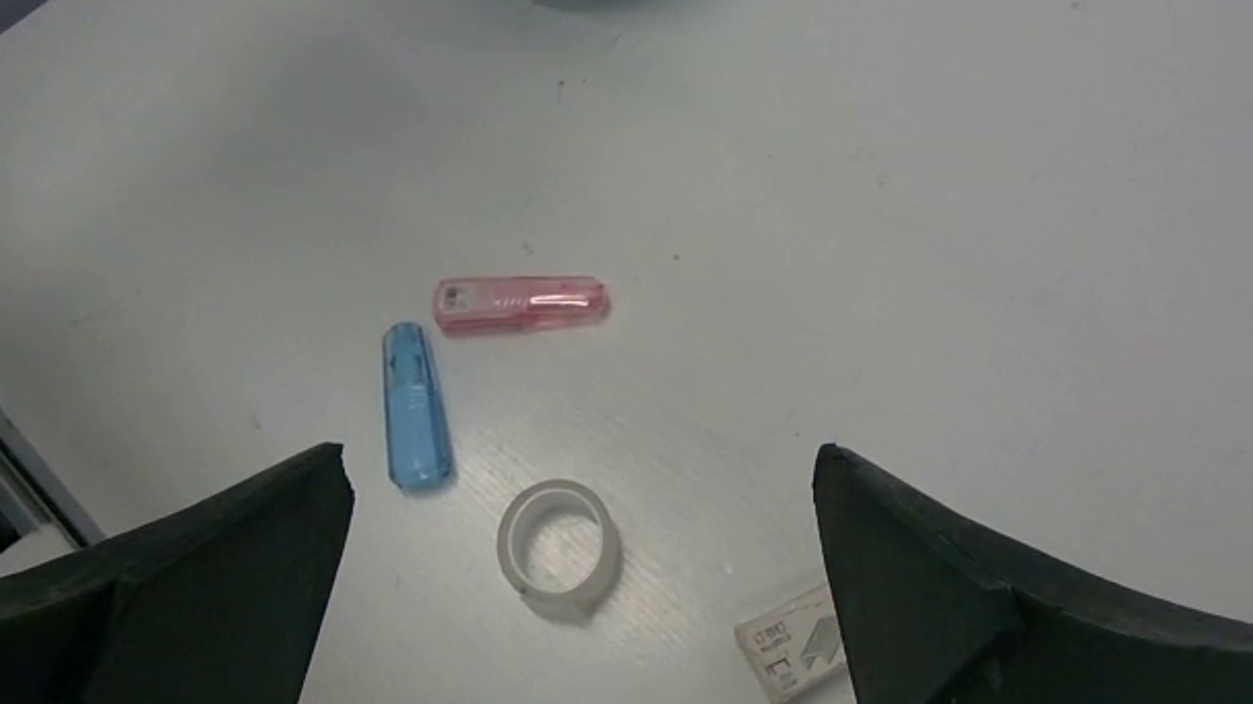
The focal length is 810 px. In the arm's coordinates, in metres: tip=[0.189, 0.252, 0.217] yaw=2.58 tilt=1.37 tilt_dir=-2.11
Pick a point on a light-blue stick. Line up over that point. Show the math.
Light-blue stick: pixel (413, 407)
Going straight down, the gripper lands at: (670, 649)
Offset right in the picture ≈ -0.114 m
Offset up in the picture ≈ 0.106 m
Picture right, in the arm's axes = (cos(yaw), sin(yaw)) = (cos(2.58), sin(2.58)) = (-0.846, 0.533)
Picture up, in the arm's axes = (-sin(yaw), cos(yaw)) = (-0.533, -0.846)
Move = offset right × picture right + offset up × picture up = -0.114 × (-0.846, 0.533) + 0.106 × (-0.533, -0.846) = (0.040, -0.150) m
New position = tip + move = (0.189, 0.252) + (0.040, -0.150) = (0.229, 0.102) m
Length of the move = √(0.040² + (-0.150)²) = 0.155 m
Lined up already (within 0.02 m)? 0.155 ≥ 0.02, so no
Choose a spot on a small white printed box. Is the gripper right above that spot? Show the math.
Small white printed box: pixel (801, 641)
Going straight down, the gripper lands at: (670, 649)
Offset right in the picture ≈ 0.051 m
Offset up in the picture ≈ -0.001 m
Picture right, in the arm's axes = (cos(yaw), sin(yaw)) = (cos(2.58), sin(2.58)) = (-0.846, 0.533)
Picture up, in the arm's axes = (-sin(yaw), cos(yaw)) = (-0.533, -0.846)
Move = offset right × picture right + offset up × picture up = 0.051 × (-0.846, 0.533) + (-0.001) × (-0.533, -0.846) = (-0.043, 0.028) m
New position = tip + move = (0.189, 0.252) + (-0.043, 0.028) = (0.146, 0.280) m
Length of the move = √((-0.043)² + 0.028²) = 0.051 m
Lined up (within 0.02 m)? 0.051 ≥ 0.02, so no
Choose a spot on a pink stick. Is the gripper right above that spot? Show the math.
Pink stick: pixel (523, 302)
Going straight down, the gripper lands at: (670, 649)
Offset right in the picture ≈ -0.065 m
Offset up in the picture ≈ 0.160 m
Picture right, in the arm's axes = (cos(yaw), sin(yaw)) = (cos(2.58), sin(2.58)) = (-0.846, 0.533)
Picture up, in the arm's axes = (-sin(yaw), cos(yaw)) = (-0.533, -0.846)
Move = offset right × picture right + offset up × picture up = -0.065 × (-0.846, 0.533) + 0.160 × (-0.533, -0.846) = (-0.030, -0.170) m
New position = tip + move = (0.189, 0.252) + (-0.030, -0.170) = (0.159, 0.082) m
Length of the move = √((-0.030)² + (-0.170)²) = 0.173 m
Lined up (within 0.02 m)? 0.173 ≥ 0.02, so no
